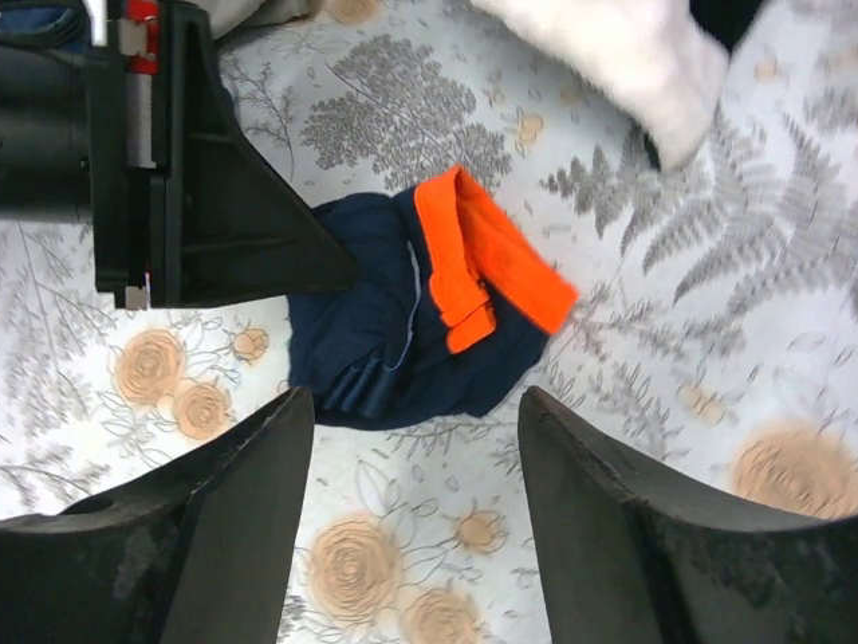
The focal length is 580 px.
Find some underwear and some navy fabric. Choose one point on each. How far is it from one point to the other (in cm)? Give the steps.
Underwear: at (416, 348), depth ≈ 23.7 cm
Navy fabric: at (380, 372), depth ≈ 23.3 cm
Offset in the image plane ≈ 1.7 cm
Depth offset = 23.7 − 23.3 = 0.4 cm
Straight-line distance = √(offset in the image plane² + depth offset²) = √(1.7² + 0.4²) = 1.7 cm
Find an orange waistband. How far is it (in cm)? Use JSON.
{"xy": [479, 248], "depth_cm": 23.5}
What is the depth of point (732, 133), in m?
0.261
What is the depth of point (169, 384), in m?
0.288
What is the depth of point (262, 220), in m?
0.218
